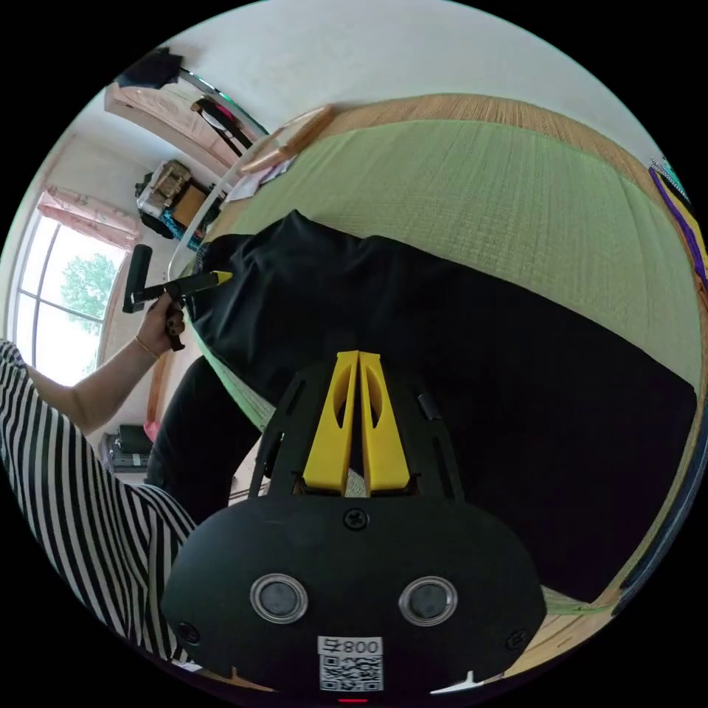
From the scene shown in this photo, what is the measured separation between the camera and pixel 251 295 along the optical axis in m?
0.35

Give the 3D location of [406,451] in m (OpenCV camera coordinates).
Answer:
(0.017, 0.032, 0.069)

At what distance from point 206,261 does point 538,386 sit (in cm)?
71.2

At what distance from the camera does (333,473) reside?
6.2cm

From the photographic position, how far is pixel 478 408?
0.575 feet

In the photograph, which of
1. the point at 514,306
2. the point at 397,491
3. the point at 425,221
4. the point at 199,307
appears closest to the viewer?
the point at 397,491

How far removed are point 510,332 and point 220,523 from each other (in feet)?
0.80

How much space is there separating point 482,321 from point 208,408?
0.53 meters

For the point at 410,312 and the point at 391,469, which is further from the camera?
the point at 410,312

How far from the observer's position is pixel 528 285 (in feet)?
0.59

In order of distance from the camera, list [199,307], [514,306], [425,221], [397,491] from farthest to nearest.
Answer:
[199,307], [425,221], [514,306], [397,491]

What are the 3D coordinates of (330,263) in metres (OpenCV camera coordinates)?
(-0.041, -0.141, 0.282)

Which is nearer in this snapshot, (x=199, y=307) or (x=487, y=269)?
(x=487, y=269)

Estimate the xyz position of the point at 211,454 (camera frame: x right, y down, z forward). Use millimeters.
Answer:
(-338, 214, 381)

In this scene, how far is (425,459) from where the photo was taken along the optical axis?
6.6cm

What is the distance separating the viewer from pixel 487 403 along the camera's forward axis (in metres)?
0.17

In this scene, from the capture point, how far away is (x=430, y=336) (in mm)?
205

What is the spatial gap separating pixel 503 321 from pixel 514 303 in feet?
0.08

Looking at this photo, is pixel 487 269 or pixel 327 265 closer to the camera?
pixel 487 269

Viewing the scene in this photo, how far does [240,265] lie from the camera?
39.5 cm

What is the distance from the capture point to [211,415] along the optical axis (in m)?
0.40

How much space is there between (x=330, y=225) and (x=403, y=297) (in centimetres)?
23.4

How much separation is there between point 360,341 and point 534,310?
7.74 inches
